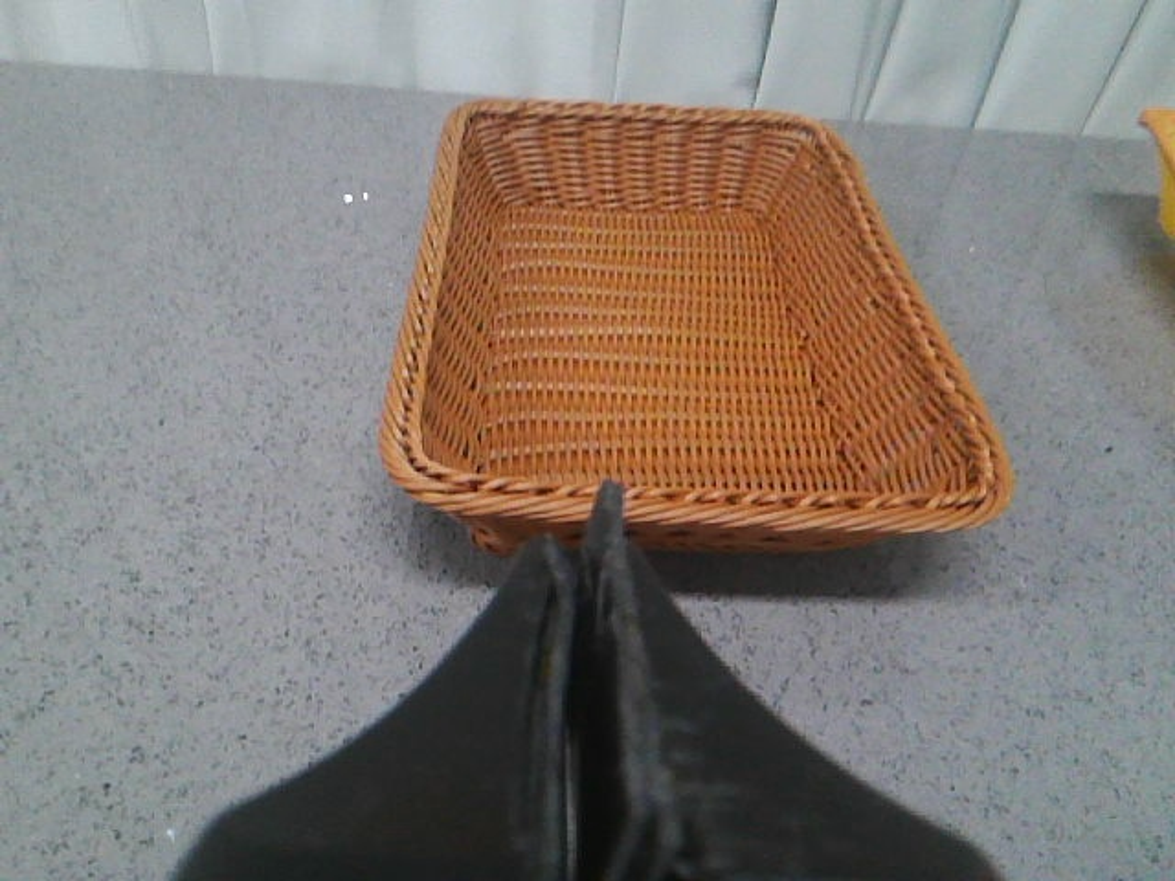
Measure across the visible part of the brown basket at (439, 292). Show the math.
Actual size ≈ 24.3 cm
Edges: (401, 326), (939, 326)
Size in pixels = 939 − 401 = 538 px
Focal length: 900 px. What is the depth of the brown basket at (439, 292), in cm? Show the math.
Distance = focal length × actual size / size in pixels = 900 × 24.3 / 538 = 40.7 cm
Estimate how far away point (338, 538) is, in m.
0.381
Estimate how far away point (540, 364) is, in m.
0.460
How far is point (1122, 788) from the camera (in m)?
0.325
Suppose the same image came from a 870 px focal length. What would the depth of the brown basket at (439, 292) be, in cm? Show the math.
Distance = focal length × actual size / size in pixels = 870 × 24.3 / 538 = 39.3 cm
